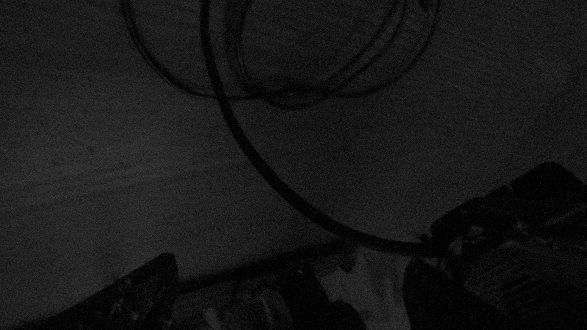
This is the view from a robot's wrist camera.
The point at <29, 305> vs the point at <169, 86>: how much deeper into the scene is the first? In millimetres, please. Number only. 66
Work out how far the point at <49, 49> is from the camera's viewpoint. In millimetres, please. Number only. 179
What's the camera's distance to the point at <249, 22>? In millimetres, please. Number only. 226
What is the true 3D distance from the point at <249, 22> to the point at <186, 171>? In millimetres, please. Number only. 147
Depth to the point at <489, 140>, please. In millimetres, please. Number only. 586
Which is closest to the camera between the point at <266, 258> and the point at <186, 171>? point at <186, 171>
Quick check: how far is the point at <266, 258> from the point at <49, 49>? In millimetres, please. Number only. 363
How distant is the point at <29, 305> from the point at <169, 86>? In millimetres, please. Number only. 268
